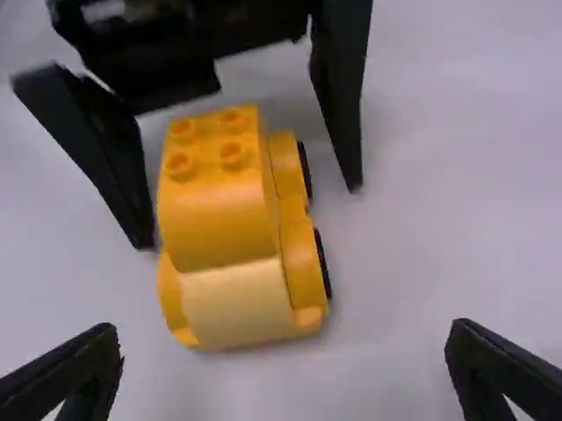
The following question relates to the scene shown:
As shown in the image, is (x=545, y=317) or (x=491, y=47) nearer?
(x=545, y=317)

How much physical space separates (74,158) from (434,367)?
0.506ft

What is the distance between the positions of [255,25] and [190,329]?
12.0 cm

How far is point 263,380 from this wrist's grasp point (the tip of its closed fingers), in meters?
0.04

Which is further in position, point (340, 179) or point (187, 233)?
point (340, 179)

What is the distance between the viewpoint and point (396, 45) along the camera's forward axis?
0.754 ft

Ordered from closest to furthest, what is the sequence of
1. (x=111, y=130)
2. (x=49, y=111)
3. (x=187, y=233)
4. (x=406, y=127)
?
(x=187, y=233), (x=49, y=111), (x=111, y=130), (x=406, y=127)

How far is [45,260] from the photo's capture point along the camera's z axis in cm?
17.7

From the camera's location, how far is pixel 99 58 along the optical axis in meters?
0.15

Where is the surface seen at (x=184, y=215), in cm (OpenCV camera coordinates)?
(-2.9, 0.0, 10.2)

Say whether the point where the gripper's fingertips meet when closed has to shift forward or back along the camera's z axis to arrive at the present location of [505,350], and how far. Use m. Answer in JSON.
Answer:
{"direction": "back", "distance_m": 0.023}

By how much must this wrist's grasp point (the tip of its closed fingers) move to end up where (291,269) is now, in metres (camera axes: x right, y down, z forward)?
(0.002, -0.017, 0.016)

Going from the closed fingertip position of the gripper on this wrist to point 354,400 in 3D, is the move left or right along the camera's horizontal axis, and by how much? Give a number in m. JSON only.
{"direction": "right", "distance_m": 0.024}

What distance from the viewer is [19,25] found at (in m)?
0.38

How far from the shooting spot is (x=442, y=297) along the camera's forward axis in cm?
12.9

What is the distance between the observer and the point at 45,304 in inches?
6.33

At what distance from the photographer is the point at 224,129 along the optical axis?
119 mm

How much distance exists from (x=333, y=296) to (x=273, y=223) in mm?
48

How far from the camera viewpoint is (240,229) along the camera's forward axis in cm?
10.2

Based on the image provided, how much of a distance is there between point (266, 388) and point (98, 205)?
0.452 ft

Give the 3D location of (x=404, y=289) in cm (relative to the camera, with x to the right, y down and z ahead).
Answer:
(4.7, 2.9, 13.3)

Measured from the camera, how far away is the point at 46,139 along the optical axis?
0.797 ft

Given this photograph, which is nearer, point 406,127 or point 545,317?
point 545,317

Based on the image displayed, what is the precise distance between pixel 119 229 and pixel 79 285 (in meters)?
0.03

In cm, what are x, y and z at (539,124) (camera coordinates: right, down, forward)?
(12.7, -4.4, 16.8)

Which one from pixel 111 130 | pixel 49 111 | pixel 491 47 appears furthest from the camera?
pixel 491 47

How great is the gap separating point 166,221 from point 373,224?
9.1 centimetres
